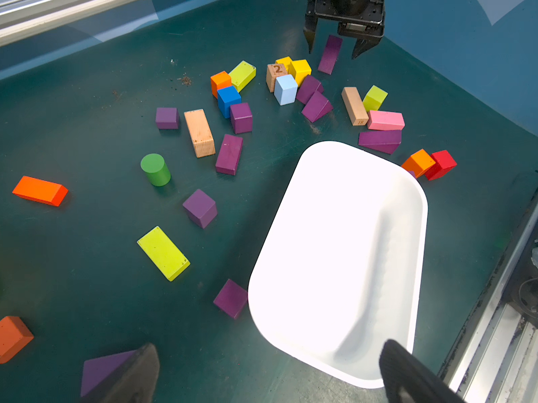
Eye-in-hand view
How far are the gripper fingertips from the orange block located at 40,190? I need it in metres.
About 0.346 metres straight-line.
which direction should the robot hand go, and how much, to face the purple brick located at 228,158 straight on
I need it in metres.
0.057 metres to the left and 0.011 metres up to line up with the purple brick located at 228,158.
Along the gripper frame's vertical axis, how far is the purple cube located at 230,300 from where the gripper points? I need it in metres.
The TCP, moving up or down in the gripper's frame to center on the purple cube located at 230,300, needs to go 0.094 metres down.
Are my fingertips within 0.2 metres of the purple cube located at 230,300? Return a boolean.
True
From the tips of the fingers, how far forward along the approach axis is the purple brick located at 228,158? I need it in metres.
0.264 metres ahead.
